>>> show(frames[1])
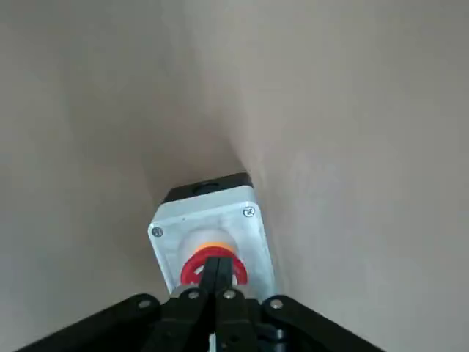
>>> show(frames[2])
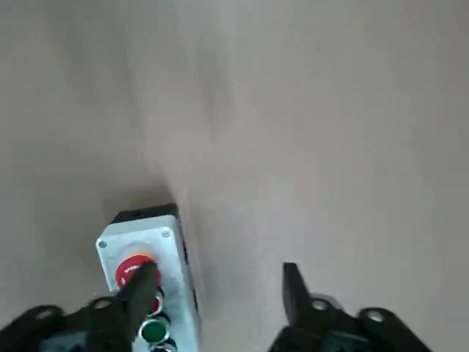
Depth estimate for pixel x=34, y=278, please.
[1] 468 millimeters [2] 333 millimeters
2
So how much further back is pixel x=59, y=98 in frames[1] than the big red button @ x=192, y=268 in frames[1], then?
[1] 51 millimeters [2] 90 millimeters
1
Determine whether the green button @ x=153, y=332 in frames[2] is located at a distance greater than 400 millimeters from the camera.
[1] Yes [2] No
2
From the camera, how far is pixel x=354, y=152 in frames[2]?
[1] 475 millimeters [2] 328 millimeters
2
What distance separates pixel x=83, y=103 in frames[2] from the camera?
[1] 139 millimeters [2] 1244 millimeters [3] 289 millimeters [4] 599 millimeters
3
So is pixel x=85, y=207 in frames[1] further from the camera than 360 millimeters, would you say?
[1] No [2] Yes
1
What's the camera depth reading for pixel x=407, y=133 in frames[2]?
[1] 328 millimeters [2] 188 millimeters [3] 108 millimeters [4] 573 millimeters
1
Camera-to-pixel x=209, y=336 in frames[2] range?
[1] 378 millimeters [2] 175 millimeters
1
